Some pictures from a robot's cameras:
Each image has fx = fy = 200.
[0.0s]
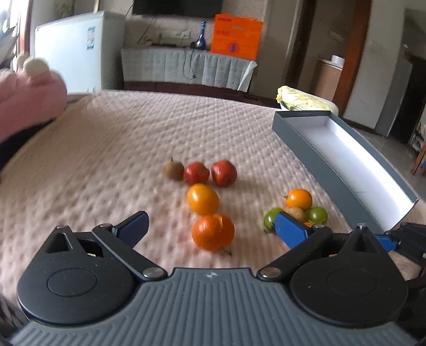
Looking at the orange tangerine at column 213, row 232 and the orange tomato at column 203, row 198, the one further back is the orange tomato.
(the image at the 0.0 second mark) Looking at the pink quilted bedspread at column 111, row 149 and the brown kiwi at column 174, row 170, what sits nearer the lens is the brown kiwi.
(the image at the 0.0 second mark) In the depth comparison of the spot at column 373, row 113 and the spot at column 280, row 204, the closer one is the spot at column 280, row 204.
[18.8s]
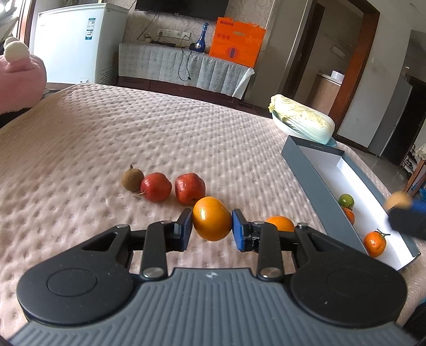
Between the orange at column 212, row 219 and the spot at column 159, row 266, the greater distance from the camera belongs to the orange at column 212, row 219.
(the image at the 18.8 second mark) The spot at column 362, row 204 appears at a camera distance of 31.3 centimeters.
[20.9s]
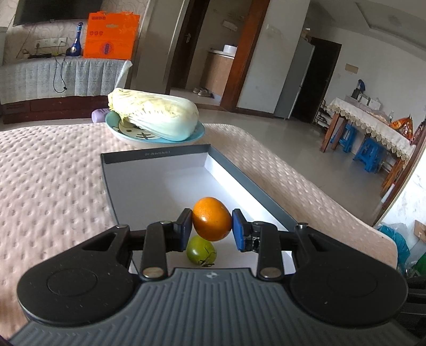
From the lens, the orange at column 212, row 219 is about 13.7 centimeters away.
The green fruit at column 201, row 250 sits 16.9 centimeters from the camera.
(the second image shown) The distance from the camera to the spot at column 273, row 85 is 202.5 centimeters.
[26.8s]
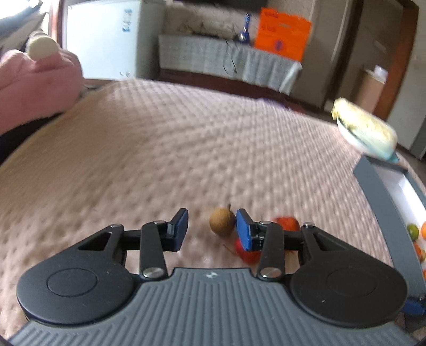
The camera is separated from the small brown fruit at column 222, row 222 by 16.3 centimeters.
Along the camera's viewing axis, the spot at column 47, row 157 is 19.9 centimeters out.
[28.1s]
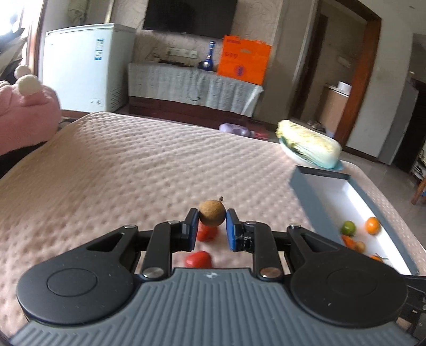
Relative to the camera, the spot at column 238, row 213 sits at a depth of 29.6 centimeters.
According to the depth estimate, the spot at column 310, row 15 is 150.8 centimeters from the camera.
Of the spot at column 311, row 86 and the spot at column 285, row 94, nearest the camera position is the spot at column 285, row 94.
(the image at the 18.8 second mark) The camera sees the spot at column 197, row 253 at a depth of 17.0 centimeters.
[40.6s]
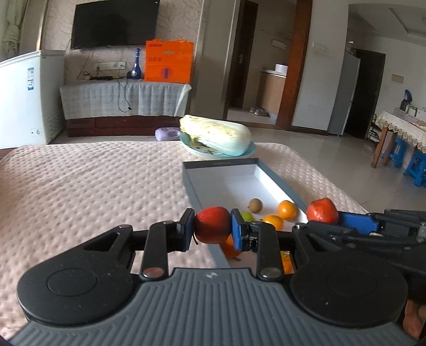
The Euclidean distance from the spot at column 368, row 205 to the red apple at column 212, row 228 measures 184.1 centimeters.
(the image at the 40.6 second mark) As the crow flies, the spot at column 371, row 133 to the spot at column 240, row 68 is 300.8 centimeters.
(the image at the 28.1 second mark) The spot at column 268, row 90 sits 200.7 centimeters from the camera.
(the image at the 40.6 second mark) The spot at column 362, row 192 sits 149.4 centimeters from the camera.
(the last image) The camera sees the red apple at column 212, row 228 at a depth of 13.0 centimeters.
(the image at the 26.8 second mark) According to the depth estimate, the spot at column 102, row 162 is 21.6 centimeters from the camera.
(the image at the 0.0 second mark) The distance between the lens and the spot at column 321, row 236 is 8.3 centimeters.
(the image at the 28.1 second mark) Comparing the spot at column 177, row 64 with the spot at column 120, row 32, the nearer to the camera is the spot at column 120, row 32.
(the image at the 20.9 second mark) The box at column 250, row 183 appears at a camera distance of 26.2 centimeters.
